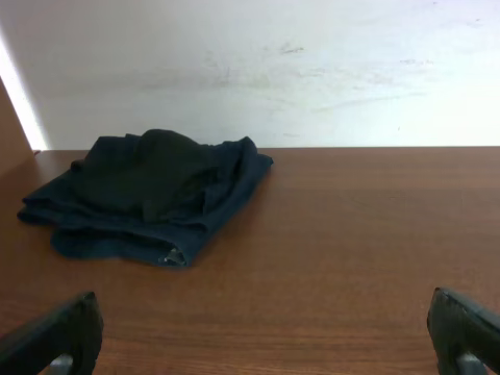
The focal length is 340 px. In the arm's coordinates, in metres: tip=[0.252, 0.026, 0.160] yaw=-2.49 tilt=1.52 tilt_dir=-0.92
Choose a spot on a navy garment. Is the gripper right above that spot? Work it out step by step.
Navy garment: at (164, 240)
Where the gripper would land: below the picture
Gap right in the picture: about -0.116 m
Gap up in the picture: about 0.216 m
Picture right, in the arm's axes = (cos(yaw), sin(yaw)) = (cos(-2.49), sin(-2.49)) = (-0.795, -0.606)
Picture up, in the arm's axes = (-sin(yaw), cos(yaw)) = (0.606, -0.795)
Move = gap right * picture right + gap up * picture up = -0.116 * (-0.795, -0.606) + 0.216 * (0.606, -0.795) = (0.223, -0.101) m
Goal = tip + move = (0.252, 0.026) + (0.223, -0.101) = (0.475, -0.075) m
Length of the move = sqrt(0.223^2 + (-0.101)^2) = 0.245 m
Lined up (within 0.02 m)? 0.245 >= 0.02, so no
